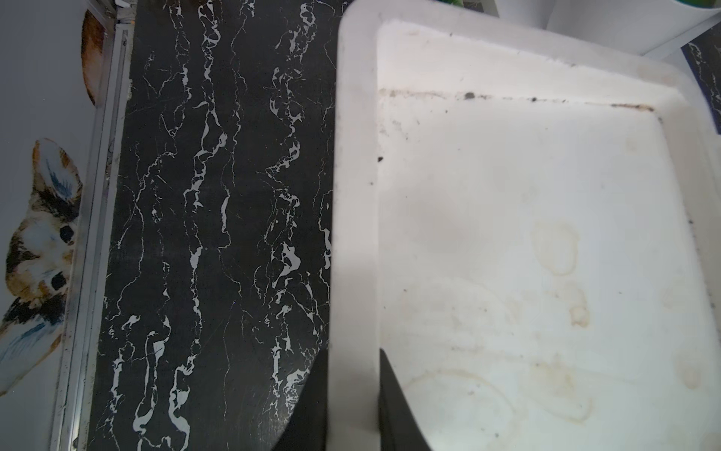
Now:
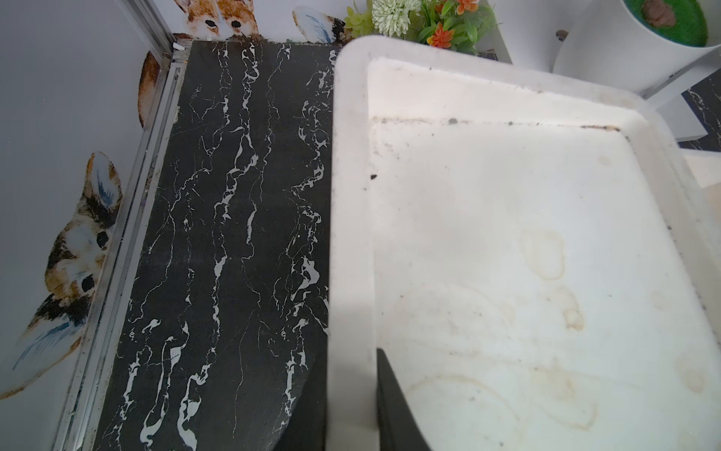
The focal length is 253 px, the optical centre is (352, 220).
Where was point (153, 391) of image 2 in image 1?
[141, 384]
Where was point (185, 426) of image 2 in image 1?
[176, 414]
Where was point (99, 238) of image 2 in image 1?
[63, 233]
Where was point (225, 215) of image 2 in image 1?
[197, 203]
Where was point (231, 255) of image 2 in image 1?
[207, 245]
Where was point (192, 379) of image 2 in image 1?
[178, 370]
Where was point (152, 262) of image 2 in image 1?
[123, 257]
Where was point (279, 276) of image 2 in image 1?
[258, 265]
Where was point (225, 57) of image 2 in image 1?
[178, 16]
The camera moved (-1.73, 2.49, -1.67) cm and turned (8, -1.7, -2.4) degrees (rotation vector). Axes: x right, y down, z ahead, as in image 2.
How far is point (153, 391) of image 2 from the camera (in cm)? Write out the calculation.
In image 1: (141, 384)
Lens distortion: small, but non-square pixels can throw off triangulation
Estimated depth ≈ 29.9 cm
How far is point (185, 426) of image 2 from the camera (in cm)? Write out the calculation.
In image 1: (176, 414)
Lens distortion: small, but non-square pixels can throw off triangulation
Estimated depth ≈ 29.0 cm
